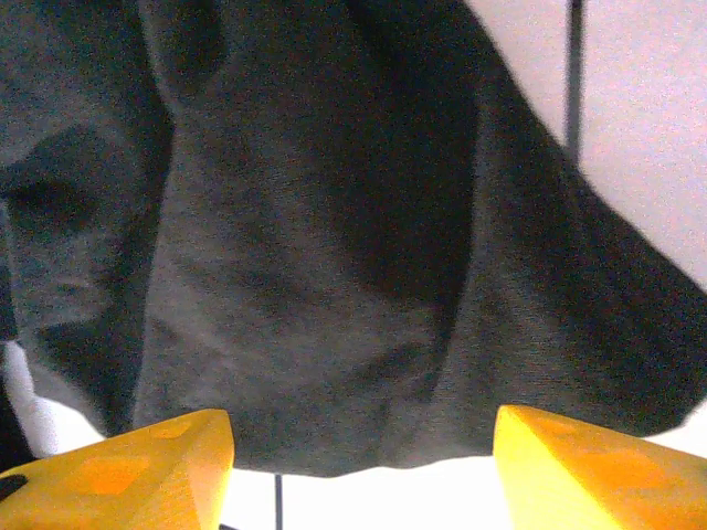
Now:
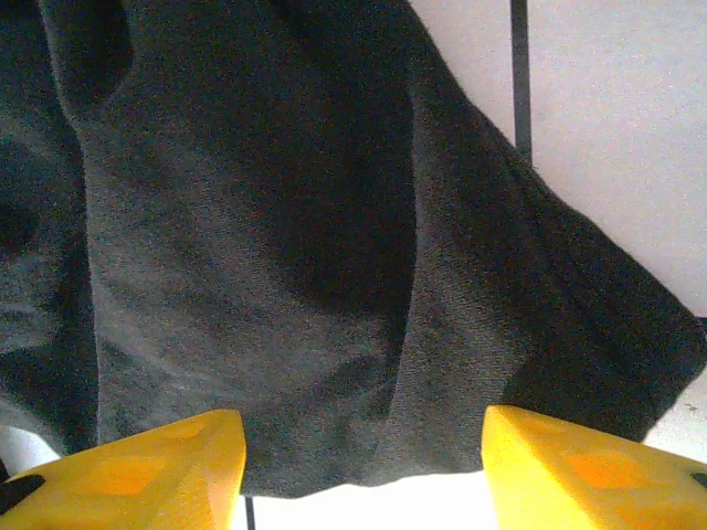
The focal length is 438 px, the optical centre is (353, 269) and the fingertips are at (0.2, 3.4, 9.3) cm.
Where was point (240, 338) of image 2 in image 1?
[296, 319]
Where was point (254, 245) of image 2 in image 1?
[325, 231]
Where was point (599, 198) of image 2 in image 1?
[645, 204]
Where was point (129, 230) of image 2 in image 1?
[209, 209]
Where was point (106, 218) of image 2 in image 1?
[189, 197]
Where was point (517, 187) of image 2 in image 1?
[572, 189]
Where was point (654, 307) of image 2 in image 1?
[697, 309]
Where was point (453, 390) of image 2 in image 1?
[503, 374]
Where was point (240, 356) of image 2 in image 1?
[293, 337]
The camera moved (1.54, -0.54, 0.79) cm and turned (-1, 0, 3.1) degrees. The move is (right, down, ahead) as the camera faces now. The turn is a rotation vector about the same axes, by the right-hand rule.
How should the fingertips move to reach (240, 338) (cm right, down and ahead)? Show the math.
Match in image 1: (296, 319)
Lens distortion: small
Corrected for the turn = (296, 319) rotated by (1, 0, -3.1) degrees = (299, 314)
Parallax in x = 299 − 240 = 59 px
Pixels from centre = 299 − 353 = -54 px
Depth = (focal length × move right − pixels from centre × move ahead) ÷ parallax = (438 × 1.54 − (-54) × 0.79) ÷ 59 = (674.52 − (-42.66)) ÷ 59 = 717.18 ÷ 59 = 12.2 cm
Right of the camera = (x − centre x) × depth ÷ focal length = (240 − 353) × 12.2 ÷ 438 = -3.1 cm
Down from the camera = (y − centre y) × depth ÷ focal length = (338 − 269) × 12.2 ÷ 438 = 1.9 cm
From the fingertips = (right, down, depth) − fingertips = (-3.1, 1.9, 12.2) − (0.2, 3.4, 9.3) = (-3.3, -1.5, 2.9) cm
Between the fingers? no
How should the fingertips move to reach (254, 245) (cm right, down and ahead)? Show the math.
Match in image 1: (325, 231)
Lens distortion: small
Corrected for the turn = (325, 231) rotated by (1, 0, -3.1) degrees = (323, 225)
Parallax in x = 323 − 254 = 69 px
Pixels from centre = 323 − 353 = -30 px
Depth = (focal length × move right − pixels from centre × move ahead) ÷ parallax = (438 × 1.54 − (-30) × 0.79) ÷ 69 = (674.52 − (-23.7)) ÷ 69 = 698.22 ÷ 69 = 10.1 cm
Right of the camera = (x − centre x) × depth ÷ focal length = (254 − 353) × 10.1 ÷ 438 = -2.3 cm
Down from the camera = (y − centre y) × depth ÷ focal length = (245 − 269) × 10.1 ÷ 438 = -0.6 cm
From the fingertips = (right, down, depth) − fingertips = (-2.3, -0.6, 10.1) − (0.2, 3.4, 9.3) = (-2.5, -4.0, 0.8) cm
Between the fingers? no
